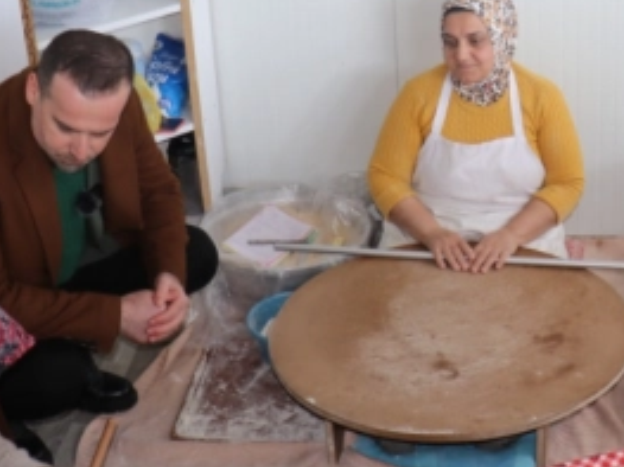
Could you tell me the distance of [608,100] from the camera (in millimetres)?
4000

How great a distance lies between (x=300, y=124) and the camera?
4298 mm

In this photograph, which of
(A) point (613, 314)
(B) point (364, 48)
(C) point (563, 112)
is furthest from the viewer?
(B) point (364, 48)

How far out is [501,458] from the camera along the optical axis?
3.11m

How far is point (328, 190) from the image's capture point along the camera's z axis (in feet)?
13.8

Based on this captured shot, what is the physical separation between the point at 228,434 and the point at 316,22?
1.38 meters

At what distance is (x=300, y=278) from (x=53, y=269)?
0.75 metres

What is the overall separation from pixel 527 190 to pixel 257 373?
85 centimetres

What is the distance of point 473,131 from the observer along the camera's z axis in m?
3.54

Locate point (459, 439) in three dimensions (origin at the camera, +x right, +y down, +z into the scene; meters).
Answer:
(0.28, 0.39, 2.60)

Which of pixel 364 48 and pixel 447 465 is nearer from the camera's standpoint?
pixel 447 465

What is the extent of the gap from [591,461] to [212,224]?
6.40 ft

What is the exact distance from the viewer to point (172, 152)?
14.6 ft

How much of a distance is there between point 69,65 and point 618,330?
127 cm

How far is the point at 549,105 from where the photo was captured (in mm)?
3480

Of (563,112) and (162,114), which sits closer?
(563,112)

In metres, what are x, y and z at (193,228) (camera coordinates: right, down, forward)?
(-0.31, -0.01, 3.73)

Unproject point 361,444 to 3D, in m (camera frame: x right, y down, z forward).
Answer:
(0.12, 0.49, 3.24)

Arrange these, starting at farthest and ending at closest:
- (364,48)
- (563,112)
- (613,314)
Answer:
(364,48) → (563,112) → (613,314)

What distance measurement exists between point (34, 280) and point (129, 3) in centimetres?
121

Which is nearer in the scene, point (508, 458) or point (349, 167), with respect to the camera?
point (508, 458)

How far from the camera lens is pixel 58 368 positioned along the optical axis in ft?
10.8

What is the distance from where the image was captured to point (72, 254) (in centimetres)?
336
